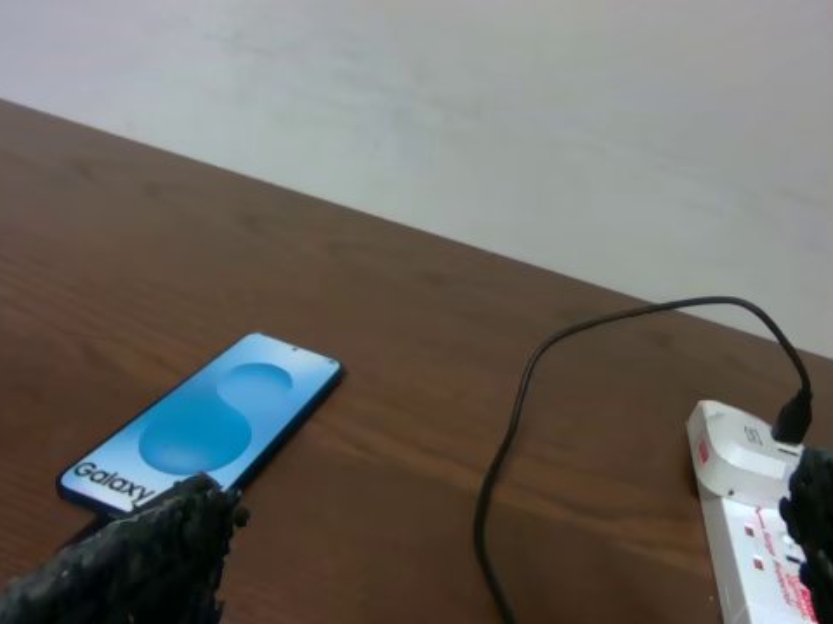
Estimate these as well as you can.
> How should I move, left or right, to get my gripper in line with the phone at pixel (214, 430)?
left
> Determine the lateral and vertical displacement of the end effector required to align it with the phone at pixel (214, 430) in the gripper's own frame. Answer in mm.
left 152 mm, down 117 mm
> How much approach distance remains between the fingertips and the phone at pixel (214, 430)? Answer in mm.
180 mm
